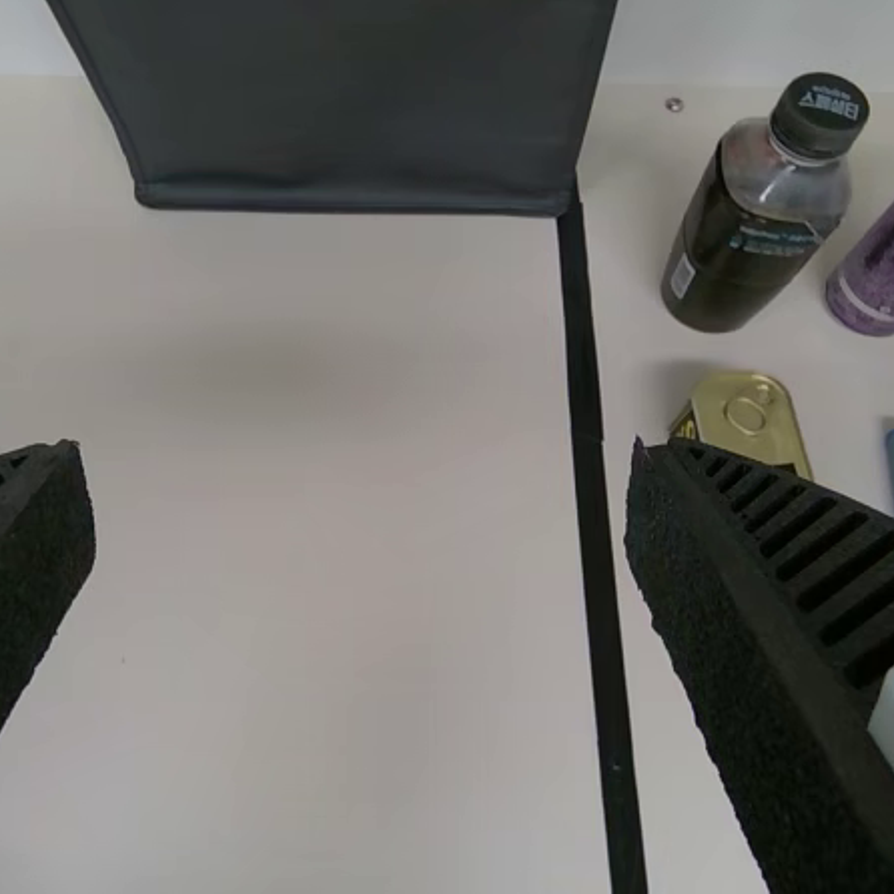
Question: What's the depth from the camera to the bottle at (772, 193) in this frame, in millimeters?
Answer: approx. 395 millimeters

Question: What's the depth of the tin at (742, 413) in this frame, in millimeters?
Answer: approx. 431 millimeters

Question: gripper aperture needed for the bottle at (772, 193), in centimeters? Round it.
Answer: approx. 7 centimeters

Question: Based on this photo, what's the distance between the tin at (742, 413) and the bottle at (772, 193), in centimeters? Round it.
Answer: approx. 12 centimeters

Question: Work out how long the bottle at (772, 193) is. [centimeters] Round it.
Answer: approx. 16 centimeters

